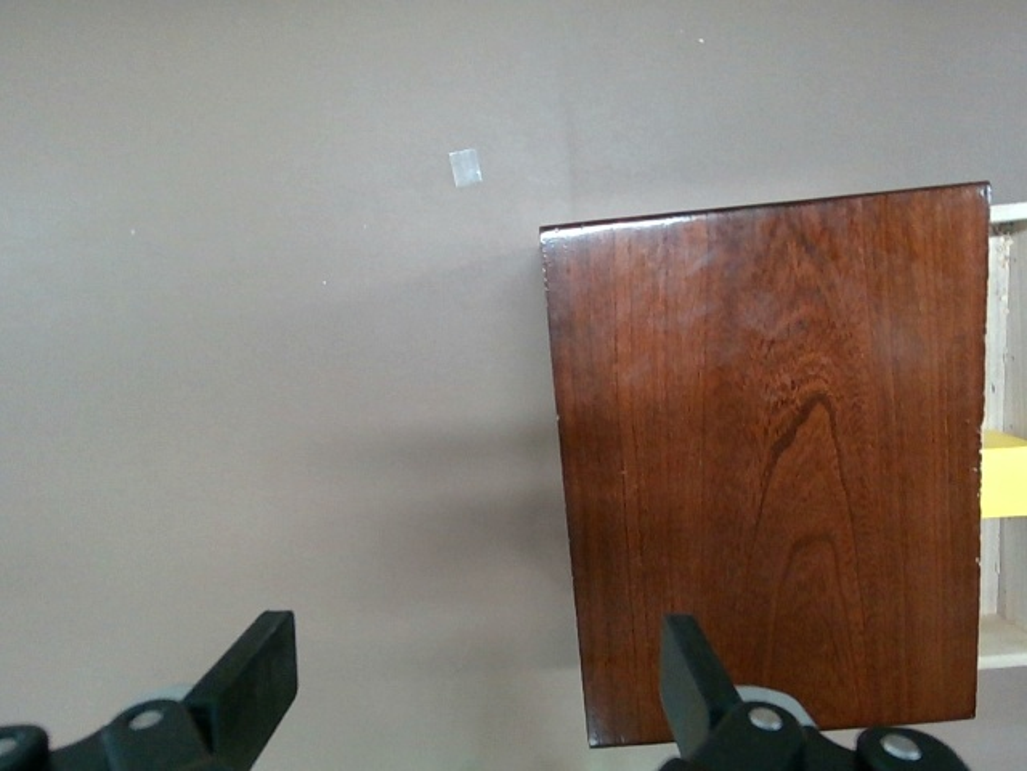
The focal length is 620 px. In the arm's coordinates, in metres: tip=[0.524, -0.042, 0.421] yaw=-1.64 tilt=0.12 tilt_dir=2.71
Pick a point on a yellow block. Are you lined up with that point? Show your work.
Yellow block: pixel (1003, 458)
Spot straight below the gripper: (526, 368)
Offset right in the picture ≈ 0.321 m
Offset up in the picture ≈ -0.036 m
Picture right, in the arm's axes = (cos(yaw), sin(yaw)) = (cos(-1.64), sin(-1.64)) = (-0.069, -0.998)
Picture up, in the arm's axes = (-sin(yaw), cos(yaw)) = (0.998, -0.069)
Move = offset right × picture right + offset up × picture up = 0.321 × (-0.069, -0.998) + (-0.036) × (0.998, -0.069) = (-0.058, -0.318) m
Goal = tip + move = (0.524, -0.042) + (-0.058, -0.318) = (0.466, -0.360) m
Distance to move = √((-0.058)² + (-0.318)²) = 0.323 m
Lined up (within 0.02 m)? 0.323 ≥ 0.02, so no
